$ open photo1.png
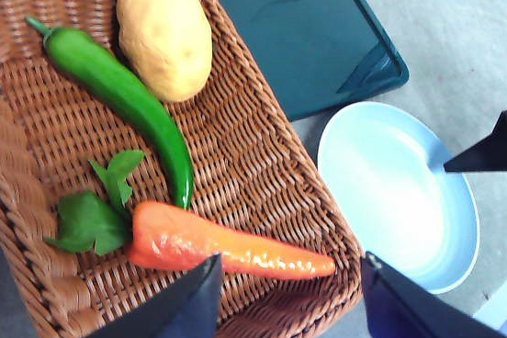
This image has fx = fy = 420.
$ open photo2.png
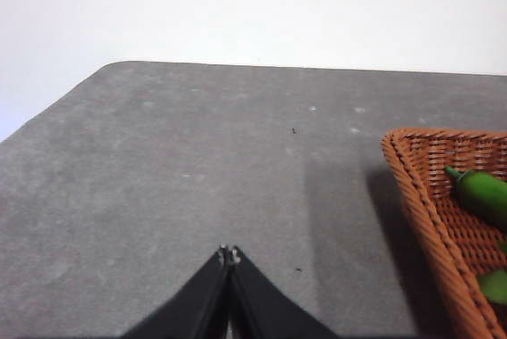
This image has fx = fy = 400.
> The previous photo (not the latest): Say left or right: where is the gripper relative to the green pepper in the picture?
Right.
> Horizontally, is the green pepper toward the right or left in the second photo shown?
Right.
